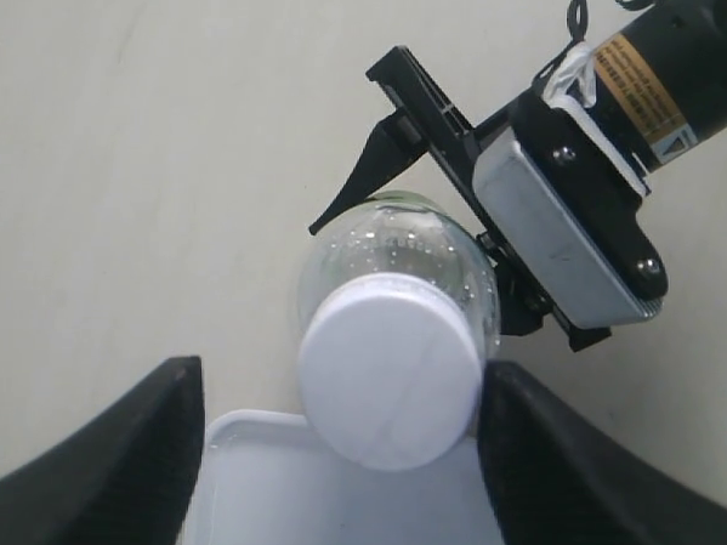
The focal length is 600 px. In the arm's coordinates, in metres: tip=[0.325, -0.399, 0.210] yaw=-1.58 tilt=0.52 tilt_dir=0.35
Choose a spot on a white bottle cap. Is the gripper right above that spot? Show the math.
White bottle cap: at (390, 367)
Spot straight below the gripper: (359, 395)
Gap right in the picture ≈ 0.007 m
Gap up in the picture ≈ 0.006 m
Picture right, in the arm's axes = (cos(yaw), sin(yaw)) = (cos(-1.58), sin(-1.58)) = (-0.009, -1.000)
Picture up, in the arm's axes = (-sin(yaw), cos(yaw)) = (1.000, -0.009)
Move = gap right * picture right + gap up * picture up = 0.007 * (-0.009, -1.000) + 0.006 * (1.000, -0.009) = (0.006, -0.007) m
New position = tip + move = (0.325, -0.399) + (0.006, -0.007) = (0.331, -0.406) m
Distance to move = sqrt(0.006^2 + (-0.007)^2) = 0.009 m
Lined up (within 0.02 m)? 0.009 < 0.02, so yes
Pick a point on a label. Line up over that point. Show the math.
Label: at (649, 106)
Spot straight below the gripper: (359, 395)
Gap right in the picture ≈ 0.095 m
Gap up in the picture ≈ 0.100 m
Picture right, in the arm's axes = (cos(yaw), sin(yaw)) = (cos(-1.58), sin(-1.58)) = (-0.009, -1.000)
Picture up, in the arm's axes = (-sin(yaw), cos(yaw)) = (1.000, -0.009)
Move = gap right * picture right + gap up * picture up = 0.095 * (-0.009, -1.000) + 0.100 * (1.000, -0.009) = (0.099, -0.096) m
New position = tip + move = (0.325, -0.399) + (0.099, -0.096) = (0.424, -0.495) m
Distance to move = sqrt(0.099^2 + (-0.096)^2) = 0.138 m
Lined up to begin with (within 0.02 m)? 0.138 >= 0.02, so no
